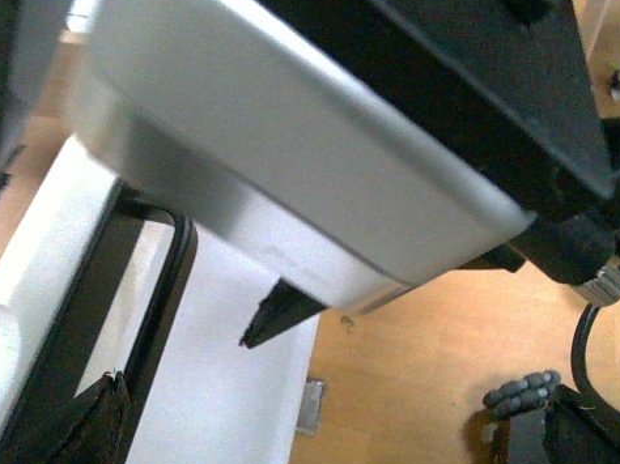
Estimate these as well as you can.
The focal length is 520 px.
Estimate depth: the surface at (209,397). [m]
0.331 meters.
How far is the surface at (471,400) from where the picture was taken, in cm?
97.0 centimeters.
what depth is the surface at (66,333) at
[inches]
6.6 inches.
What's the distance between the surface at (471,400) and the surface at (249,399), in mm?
754 millimeters.
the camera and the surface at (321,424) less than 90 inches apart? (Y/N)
Y.
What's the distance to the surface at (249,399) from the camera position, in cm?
32.9 centimeters.
